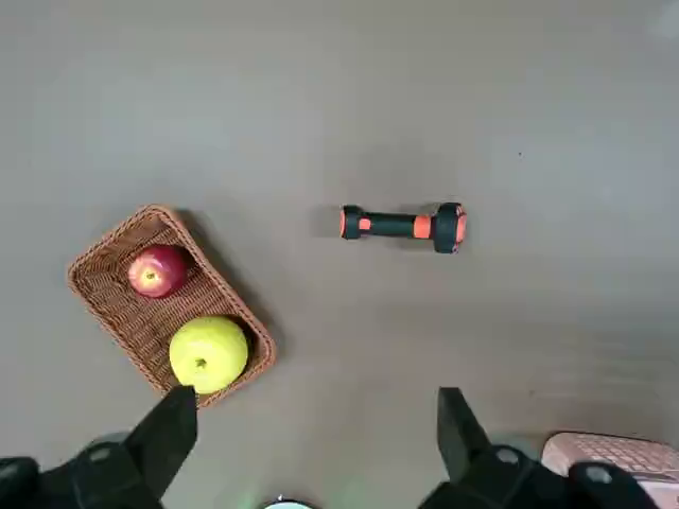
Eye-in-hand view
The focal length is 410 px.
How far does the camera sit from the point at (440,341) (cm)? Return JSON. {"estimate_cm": 67.9}
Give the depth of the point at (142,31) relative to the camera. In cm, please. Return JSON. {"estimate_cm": 59.7}
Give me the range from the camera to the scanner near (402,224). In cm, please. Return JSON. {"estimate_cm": 57.6}
